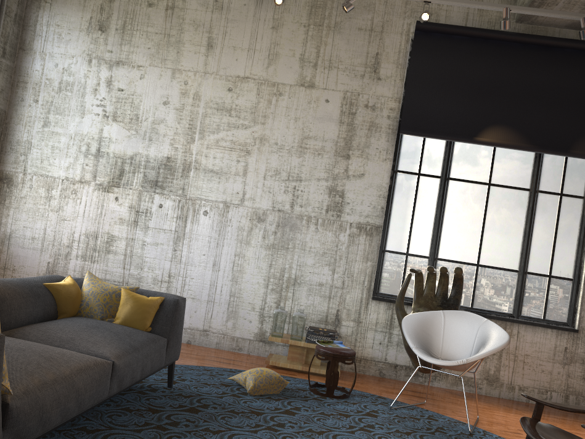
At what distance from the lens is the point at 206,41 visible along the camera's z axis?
7.26 m

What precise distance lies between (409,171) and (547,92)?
1.94m

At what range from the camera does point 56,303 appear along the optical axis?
13.9 ft

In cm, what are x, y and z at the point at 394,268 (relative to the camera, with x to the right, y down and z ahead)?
(130, 63, 696)

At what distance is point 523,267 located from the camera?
6809 millimetres

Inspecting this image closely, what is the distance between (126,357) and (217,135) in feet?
13.3

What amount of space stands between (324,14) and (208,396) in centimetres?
499

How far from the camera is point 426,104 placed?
698 cm

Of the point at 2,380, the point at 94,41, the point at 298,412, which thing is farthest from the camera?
the point at 94,41

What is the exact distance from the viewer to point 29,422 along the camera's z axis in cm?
250

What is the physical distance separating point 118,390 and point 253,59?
193 inches

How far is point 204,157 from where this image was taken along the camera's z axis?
7138mm

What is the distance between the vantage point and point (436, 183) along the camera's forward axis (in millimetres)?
7005

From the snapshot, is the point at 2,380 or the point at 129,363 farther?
the point at 129,363

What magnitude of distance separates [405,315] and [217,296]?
2372 mm

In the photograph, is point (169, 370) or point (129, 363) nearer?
point (129, 363)

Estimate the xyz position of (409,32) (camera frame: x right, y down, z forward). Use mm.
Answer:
(1498, -2384, 7069)

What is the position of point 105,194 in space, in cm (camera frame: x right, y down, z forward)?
(-247, -33, 719)

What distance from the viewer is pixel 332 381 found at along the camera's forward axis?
5746mm

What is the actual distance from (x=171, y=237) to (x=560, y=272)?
4.94 meters

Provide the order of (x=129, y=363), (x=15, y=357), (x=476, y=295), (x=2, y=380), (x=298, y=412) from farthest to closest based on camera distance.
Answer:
1. (x=476, y=295)
2. (x=298, y=412)
3. (x=129, y=363)
4. (x=15, y=357)
5. (x=2, y=380)

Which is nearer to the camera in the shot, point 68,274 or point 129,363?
point 129,363

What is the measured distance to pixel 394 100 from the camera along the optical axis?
23.0 ft
